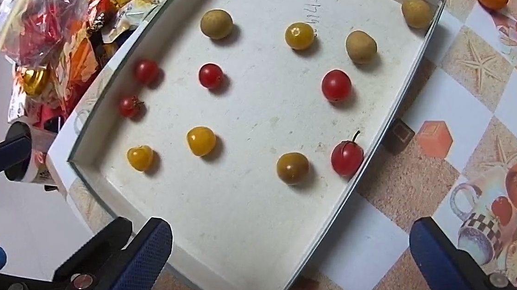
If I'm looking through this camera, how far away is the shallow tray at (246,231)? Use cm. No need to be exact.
It's about 20 cm away.
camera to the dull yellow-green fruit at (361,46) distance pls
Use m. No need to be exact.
Estimated at 0.20 m.
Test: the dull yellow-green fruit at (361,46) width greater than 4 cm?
No.
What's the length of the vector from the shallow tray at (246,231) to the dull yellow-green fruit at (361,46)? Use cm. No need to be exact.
I get 16 cm.
